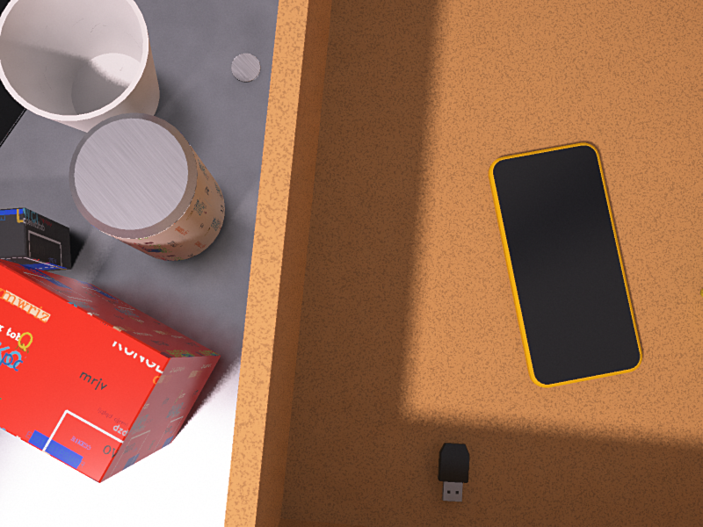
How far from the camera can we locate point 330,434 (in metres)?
0.560

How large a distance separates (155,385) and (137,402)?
0.035 feet

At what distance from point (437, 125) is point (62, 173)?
0.246m

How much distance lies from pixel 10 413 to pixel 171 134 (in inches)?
6.23

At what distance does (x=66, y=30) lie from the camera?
0.539 metres

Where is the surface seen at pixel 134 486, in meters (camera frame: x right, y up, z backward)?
(-0.137, -0.140, -0.557)

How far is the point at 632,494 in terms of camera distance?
0.559 m

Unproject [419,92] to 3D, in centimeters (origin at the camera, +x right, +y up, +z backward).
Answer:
(4.5, 11.2, -58.2)

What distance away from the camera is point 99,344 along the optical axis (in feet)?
1.295

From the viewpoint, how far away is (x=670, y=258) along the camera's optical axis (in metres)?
0.574

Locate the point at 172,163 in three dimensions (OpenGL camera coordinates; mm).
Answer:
(-92, 51, -454)

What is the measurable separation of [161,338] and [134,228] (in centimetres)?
5.8

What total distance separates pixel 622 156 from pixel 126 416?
36.2cm

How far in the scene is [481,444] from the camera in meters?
0.561

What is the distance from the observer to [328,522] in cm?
55.4

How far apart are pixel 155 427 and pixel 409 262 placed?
197 mm

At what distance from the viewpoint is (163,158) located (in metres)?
0.455

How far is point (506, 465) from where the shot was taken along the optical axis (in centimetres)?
55.9
